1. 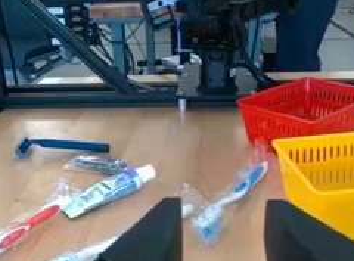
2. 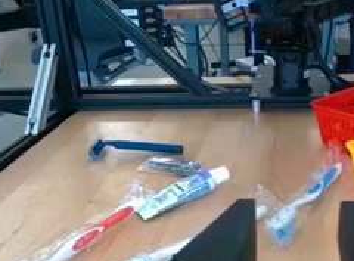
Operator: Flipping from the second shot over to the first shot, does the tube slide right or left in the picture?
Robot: Left.
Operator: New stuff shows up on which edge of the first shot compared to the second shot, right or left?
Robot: Right.
